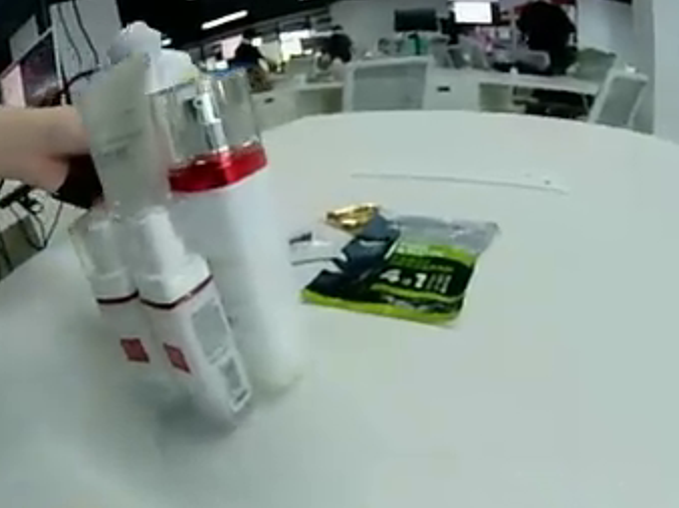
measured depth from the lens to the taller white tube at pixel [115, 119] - 18.4 centimetres
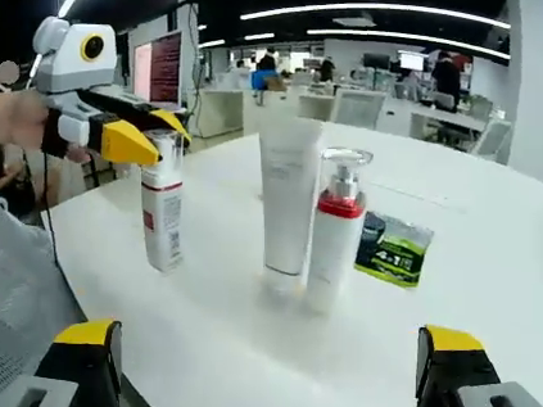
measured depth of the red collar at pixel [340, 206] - 21.0 centimetres
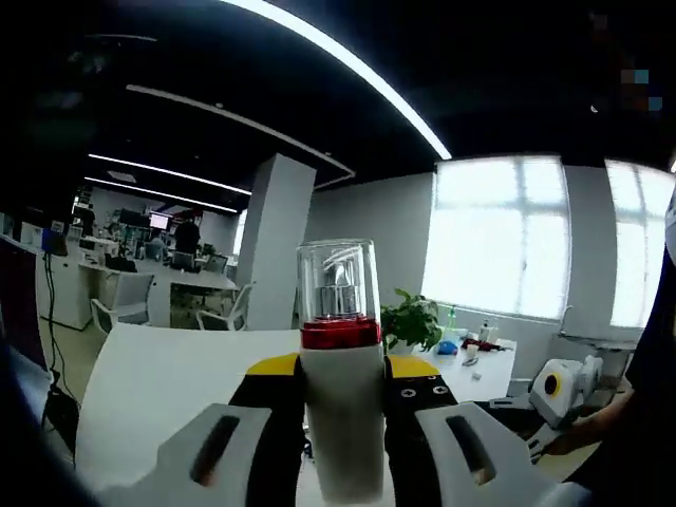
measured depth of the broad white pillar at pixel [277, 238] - 312.1 centimetres
